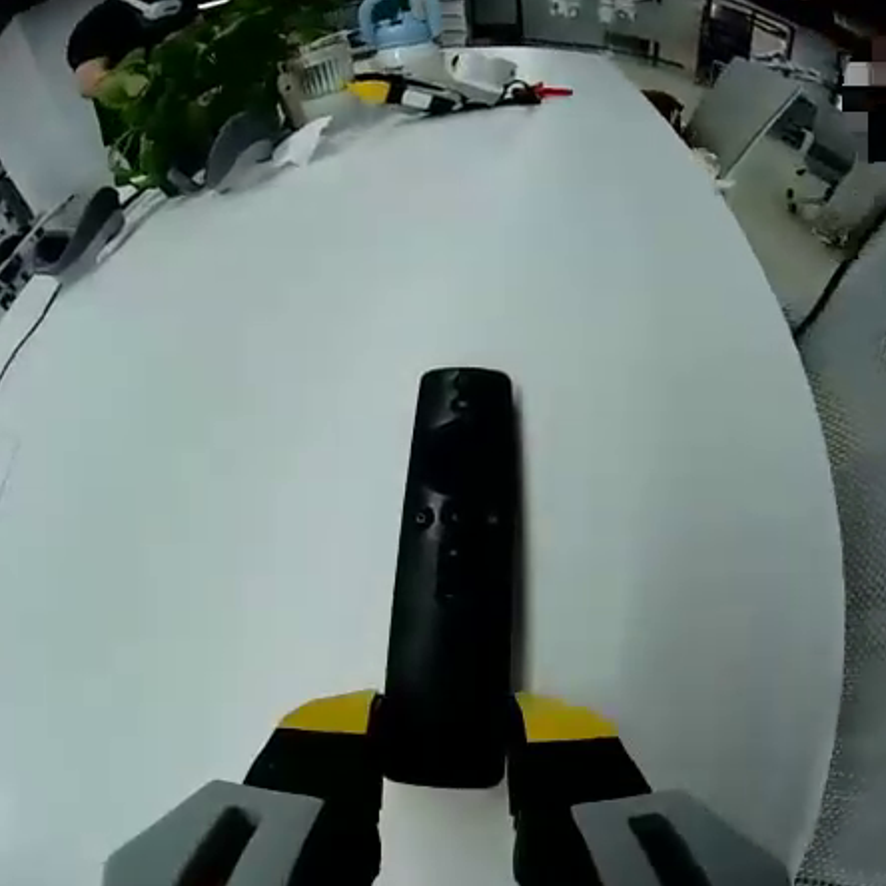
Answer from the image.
* **grip width for the long black remote control at pixel <442, 719>:** 3 cm
* **the long black remote control at pixel <442, 719> camera range:** 10 cm
